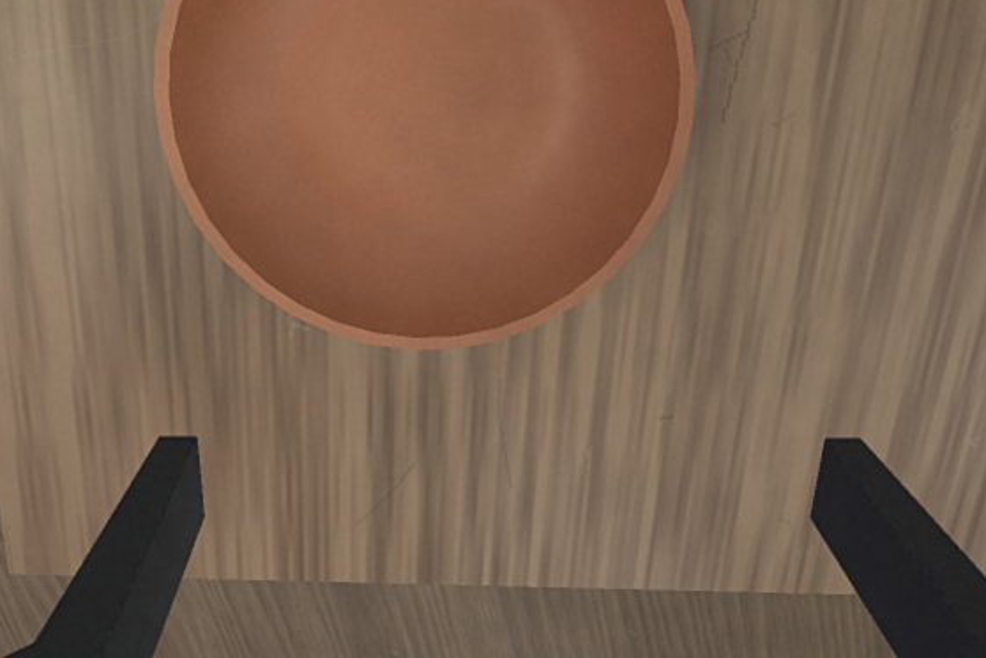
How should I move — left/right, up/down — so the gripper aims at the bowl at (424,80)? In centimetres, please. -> The in-plane displacement between the gripper axis and the bowl amounts to 1.2 cm to the left and 3.9 cm up.
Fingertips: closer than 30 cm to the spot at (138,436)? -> Yes
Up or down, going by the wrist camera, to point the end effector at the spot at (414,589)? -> For pointing at the spot at (414,589), the required shift in the wrist image is down.
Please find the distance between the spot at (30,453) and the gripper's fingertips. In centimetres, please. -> The spot at (30,453) sits 16.7 cm from the gripper's fingertips.
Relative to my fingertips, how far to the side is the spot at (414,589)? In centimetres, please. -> The off-center distance of the spot at (414,589) from the gripper centerline is 1.7 cm to the left.
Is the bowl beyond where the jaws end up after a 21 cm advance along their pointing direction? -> No
